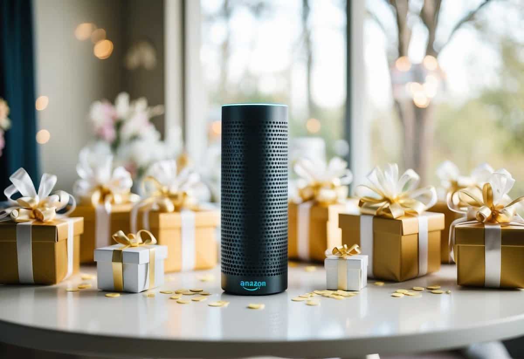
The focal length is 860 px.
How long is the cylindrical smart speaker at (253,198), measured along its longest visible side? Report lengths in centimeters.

Estimated 22.7 cm.

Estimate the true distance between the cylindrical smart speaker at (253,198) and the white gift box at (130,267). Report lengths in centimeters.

About 17.5 cm apart.

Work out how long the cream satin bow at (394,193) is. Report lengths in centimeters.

Roughly 10.8 cm.

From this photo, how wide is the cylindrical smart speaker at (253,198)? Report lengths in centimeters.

About 7.7 cm.

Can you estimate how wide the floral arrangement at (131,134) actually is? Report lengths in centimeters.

That'd be about 21.2 cm.

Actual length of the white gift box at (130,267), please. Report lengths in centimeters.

8.2 cm or so.

